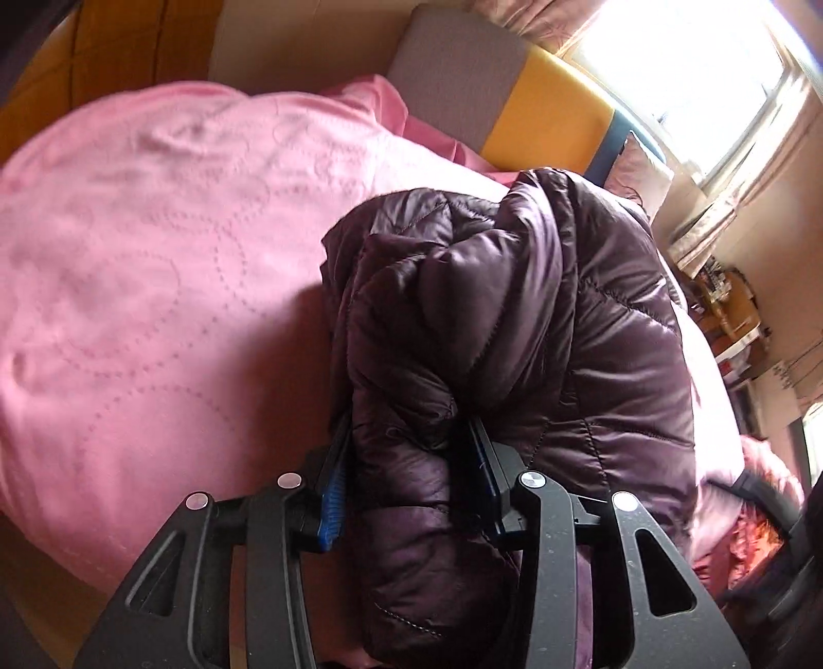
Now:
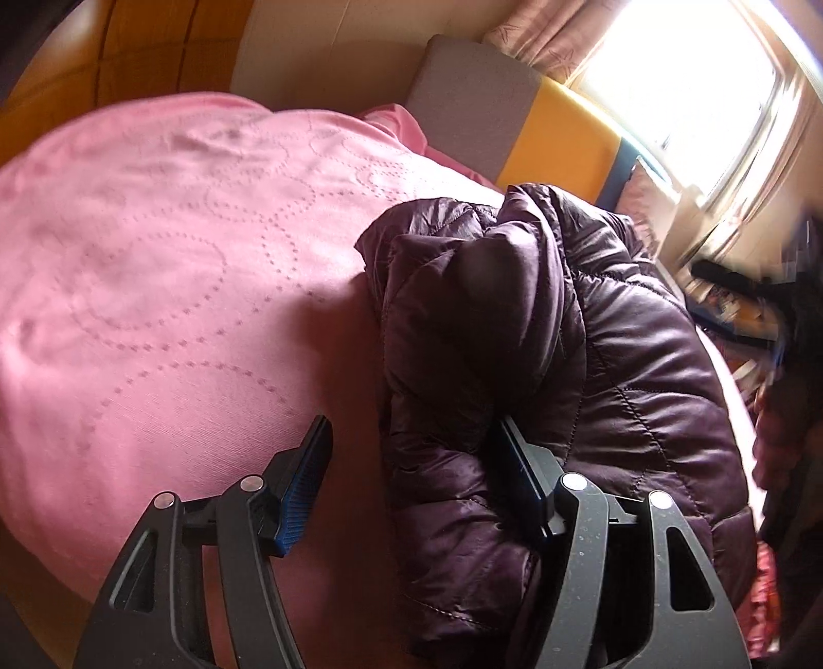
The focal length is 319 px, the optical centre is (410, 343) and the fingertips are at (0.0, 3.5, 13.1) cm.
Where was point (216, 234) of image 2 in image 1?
[174, 250]
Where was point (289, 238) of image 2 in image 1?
[240, 248]
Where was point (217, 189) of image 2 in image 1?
[177, 196]
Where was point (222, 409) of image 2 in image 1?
[179, 428]
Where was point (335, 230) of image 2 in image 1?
[286, 234]
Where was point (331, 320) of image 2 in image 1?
[272, 338]
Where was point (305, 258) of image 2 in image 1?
[253, 270]
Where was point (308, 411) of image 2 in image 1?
[249, 429]
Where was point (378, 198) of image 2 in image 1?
[333, 193]
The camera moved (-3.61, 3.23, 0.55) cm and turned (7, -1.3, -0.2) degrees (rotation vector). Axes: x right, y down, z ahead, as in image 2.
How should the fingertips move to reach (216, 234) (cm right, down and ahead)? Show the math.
Same point in image 1: (174, 250)
Lens distortion: large, but it mostly cancels out here
With the camera's turn undone = (174, 250) rotated by (-7, 1.3, 0.2) degrees = (191, 291)
Parallax in y = 291 - 234 = 57 px
Pixels from centre = 291 - 343 = -52 px
Depth = (focal length * move down - pixels from centre * move ahead) / parallax = (319 * 3.23 - (-52) * 0.55) / 57 = (1030.37 - (-28.6)) / 57 = 1058.97 / 57 = 18.6 cm
Right of the camera ~ -13.8 cm
Down from the camera ~ -7.7 cm
Offset = (right, down, depth) - fingertips = (-13.8, -7.7, 18.6) - (0.0, 3.5, 13.1) = (-13.8, -11.2, 5.5) cm
Between the fingers? no
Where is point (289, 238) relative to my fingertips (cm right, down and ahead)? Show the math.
Same point in image 1: (240, 248)
Lens distortion: large, but it mostly cancels out here
With the camera's turn undone = (240, 248) rotated by (-7, 1.3, 0.2) degrees = (254, 289)
Parallax in y = 289 - 238 = 51 px
Pixels from centre = 289 - 343 = -54 px
Depth = (focal length * move down - pixels from centre * move ahead) / parallax = (319 * 3.23 - (-54) * 0.55) / 51 = (1030.37 - (-29.7)) / 51 = 1060.07 / 51 = 20.8 cm
Right of the camera ~ -8.7 cm
Down from the camera ~ -7.5 cm
Offset = (right, down, depth) - fingertips = (-8.7, -7.5, 20.8) - (0.0, 3.5, 13.1) = (-8.7, -11.0, 7.7) cm
Between the fingers? no
